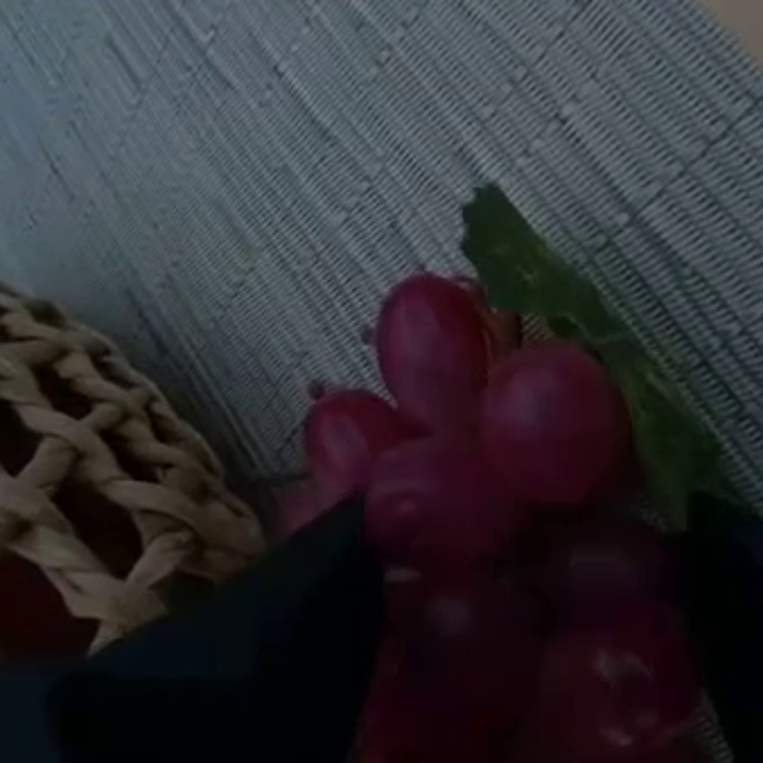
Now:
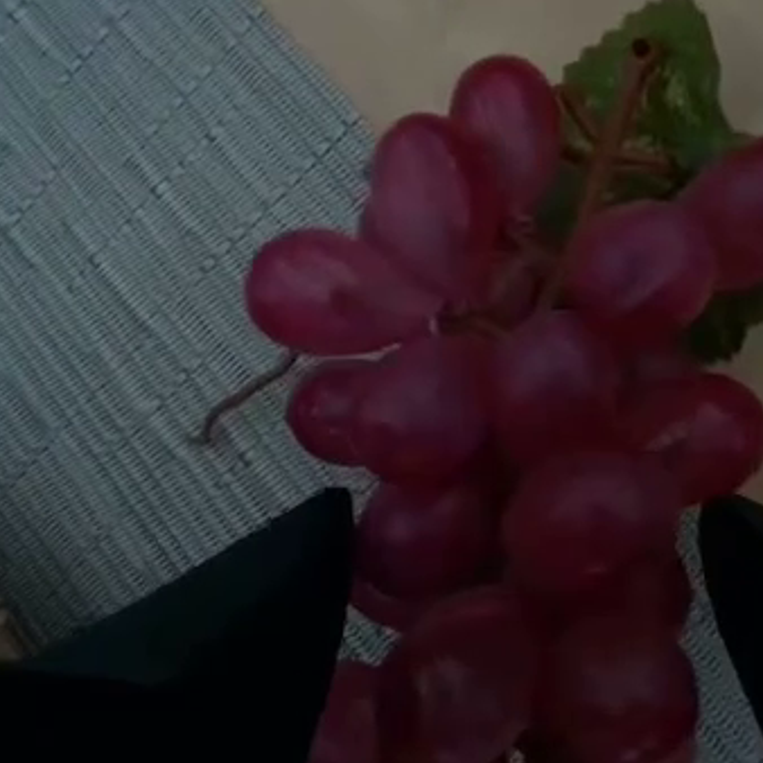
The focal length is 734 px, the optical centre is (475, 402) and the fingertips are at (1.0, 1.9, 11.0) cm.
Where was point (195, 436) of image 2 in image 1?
[378, 248]
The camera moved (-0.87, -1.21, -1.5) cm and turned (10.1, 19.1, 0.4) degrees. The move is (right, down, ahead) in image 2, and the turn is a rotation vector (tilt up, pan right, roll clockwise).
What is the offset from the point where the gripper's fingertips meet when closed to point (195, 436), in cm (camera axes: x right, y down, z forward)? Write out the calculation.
In image 1: (378, 248)
Lens distortion: small
Corrected for the turn = (378, 248) rotated by (-10.1, -19.1, -0.4) degrees = (111, 373)
Parallax in x = 111 - 195 = -84 px
Pixels from centre = 111 - 475 = -364 px
Depth = (focal length * move right - pixels from centre * move ahead) / parallax = (734 * (-0.87) - (-364) * (-1.5)) / (-84) = (-638.58 - 546) / (-84) = -1184.58 / (-84) = 14.1 cm
Right of the camera = (x - centre x) * depth / focal length = (195 - 475) * 14.1 / 734 = -5.4 cm
Down from the camera = (y - centre y) * depth / focal length = (436 - 402) * 14.1 / 734 = 0.7 cm
From the fingertips = (right, down, depth) - fingertips = (-5.4, 0.7, 14.1) - (1.0, 1.9, 11.0) = (-6.4, -1.2, 3.1) cm
Between the fingers? no
